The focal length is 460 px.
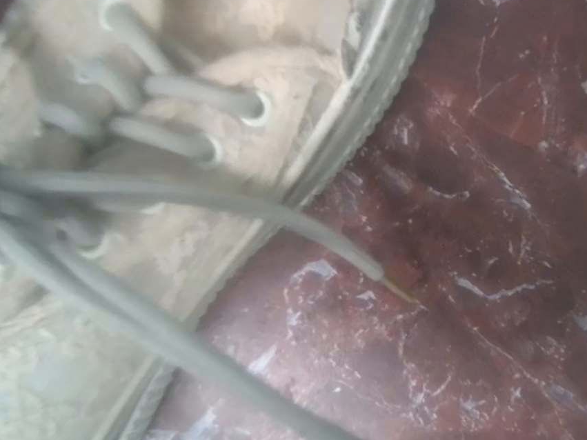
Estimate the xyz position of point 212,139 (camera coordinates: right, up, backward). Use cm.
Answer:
(-1.9, 1.9, -12.5)

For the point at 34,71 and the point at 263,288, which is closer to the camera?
the point at 34,71

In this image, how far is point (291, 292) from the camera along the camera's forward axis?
175 mm

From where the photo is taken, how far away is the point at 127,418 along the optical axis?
0.478ft

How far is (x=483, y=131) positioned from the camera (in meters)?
0.159

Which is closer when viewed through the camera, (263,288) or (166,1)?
(166,1)

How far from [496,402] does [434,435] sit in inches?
1.04

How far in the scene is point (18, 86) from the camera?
0.129 m

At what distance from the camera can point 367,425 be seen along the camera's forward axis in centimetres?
17.4

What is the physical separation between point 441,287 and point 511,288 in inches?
1.05

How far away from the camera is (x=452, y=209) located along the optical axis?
0.536 feet

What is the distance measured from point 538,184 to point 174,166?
12.3cm

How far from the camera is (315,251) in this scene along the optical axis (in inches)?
6.79

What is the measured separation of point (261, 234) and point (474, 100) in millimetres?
89

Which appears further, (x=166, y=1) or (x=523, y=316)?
(x=523, y=316)

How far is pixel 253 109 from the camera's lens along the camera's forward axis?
0.405 ft

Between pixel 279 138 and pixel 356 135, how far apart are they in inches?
1.22

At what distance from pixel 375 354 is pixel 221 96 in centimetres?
10.3

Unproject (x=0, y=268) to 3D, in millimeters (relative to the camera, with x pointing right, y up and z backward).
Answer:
(-59, -9, -114)

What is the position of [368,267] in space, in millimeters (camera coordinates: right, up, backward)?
(29, -16, -170)

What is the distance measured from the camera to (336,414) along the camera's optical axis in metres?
0.176
